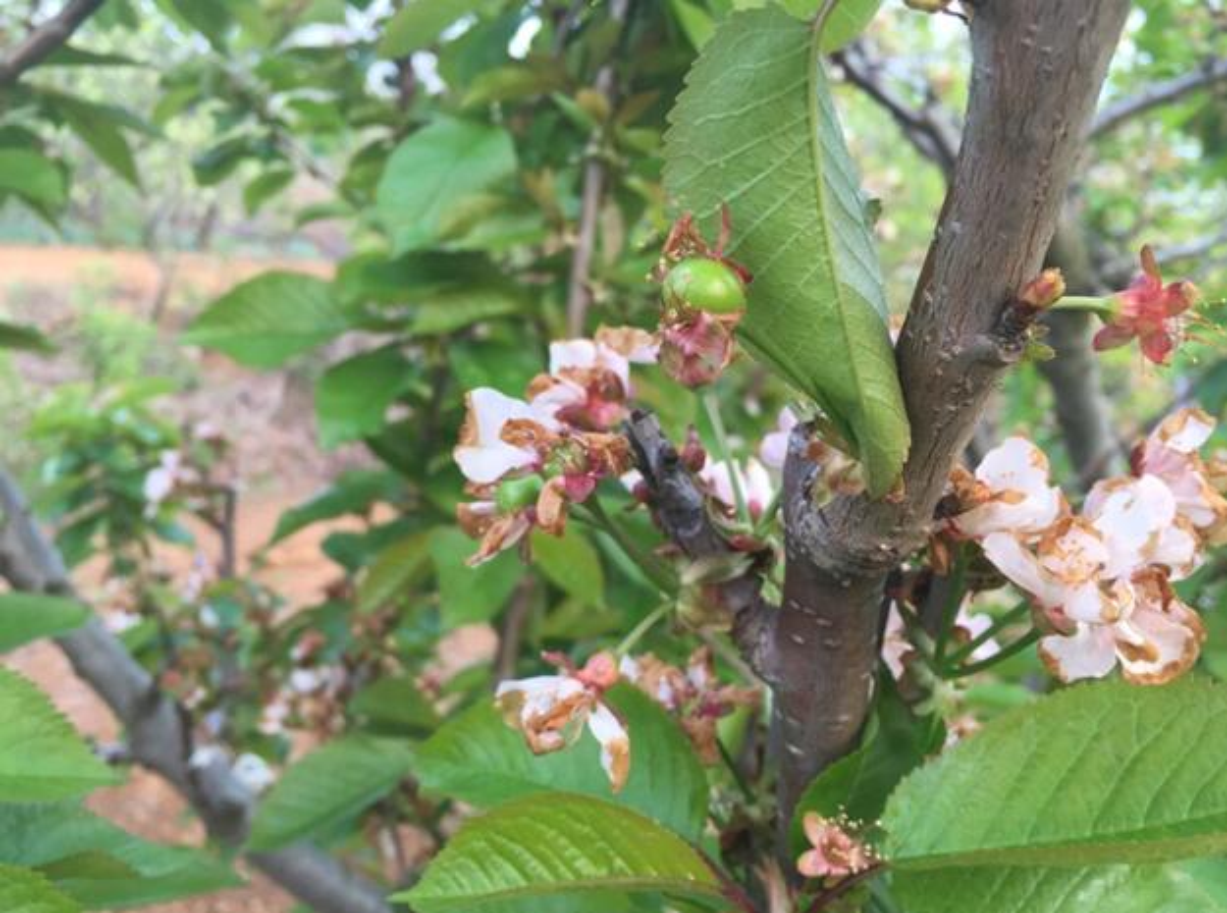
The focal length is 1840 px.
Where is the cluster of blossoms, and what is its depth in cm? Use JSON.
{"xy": [1102, 550], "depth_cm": 23.6}
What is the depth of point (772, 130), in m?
0.202
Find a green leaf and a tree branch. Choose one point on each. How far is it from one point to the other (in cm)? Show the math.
Green leaf: pixel (574, 768), depth ≈ 28.9 cm
Tree branch: pixel (699, 533), depth ≈ 25.1 cm
Offset across the image ≈ 4.3 cm
Depth offset = 28.9 − 25.1 = 3.8 cm
Distance = √(offset across the image² + depth offset²) = √(4.3² + 3.8²) = 5.7 cm
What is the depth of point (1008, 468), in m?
0.241
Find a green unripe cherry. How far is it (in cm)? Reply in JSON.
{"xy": [703, 287], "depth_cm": 20.4}
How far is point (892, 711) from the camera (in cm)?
25.9
